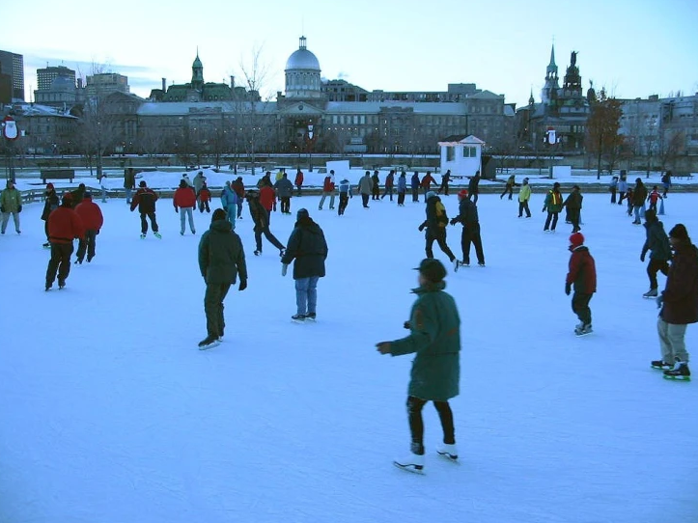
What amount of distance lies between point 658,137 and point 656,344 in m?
65.3

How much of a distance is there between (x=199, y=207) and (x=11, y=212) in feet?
21.4

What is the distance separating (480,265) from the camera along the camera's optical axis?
12579 millimetres

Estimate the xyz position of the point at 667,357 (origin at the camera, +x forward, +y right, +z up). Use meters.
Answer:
(6.43, 2.80, -0.84)

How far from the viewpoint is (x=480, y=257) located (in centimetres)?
1251

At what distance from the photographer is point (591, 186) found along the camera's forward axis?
34926 mm

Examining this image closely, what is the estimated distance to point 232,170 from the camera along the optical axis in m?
43.0

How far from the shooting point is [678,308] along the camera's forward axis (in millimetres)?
6061

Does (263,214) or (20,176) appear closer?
(263,214)

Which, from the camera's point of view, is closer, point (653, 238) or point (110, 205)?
point (653, 238)

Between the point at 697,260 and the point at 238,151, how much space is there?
6517 cm

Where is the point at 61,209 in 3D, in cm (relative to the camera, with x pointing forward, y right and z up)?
(972, -384, 69)

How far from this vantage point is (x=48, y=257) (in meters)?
13.3

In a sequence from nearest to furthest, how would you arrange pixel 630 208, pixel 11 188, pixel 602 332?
1. pixel 602 332
2. pixel 11 188
3. pixel 630 208

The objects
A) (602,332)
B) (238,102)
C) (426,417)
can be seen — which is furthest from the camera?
(238,102)

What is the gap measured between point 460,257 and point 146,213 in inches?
270

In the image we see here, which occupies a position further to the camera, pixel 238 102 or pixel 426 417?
pixel 238 102

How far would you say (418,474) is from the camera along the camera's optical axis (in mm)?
4398

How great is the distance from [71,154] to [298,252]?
6952 cm

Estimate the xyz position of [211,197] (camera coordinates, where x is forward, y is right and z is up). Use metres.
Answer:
(28.75, -5.40, 2.53)

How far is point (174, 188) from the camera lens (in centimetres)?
3196

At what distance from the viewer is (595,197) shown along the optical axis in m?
31.1

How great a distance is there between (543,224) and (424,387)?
16.4 meters
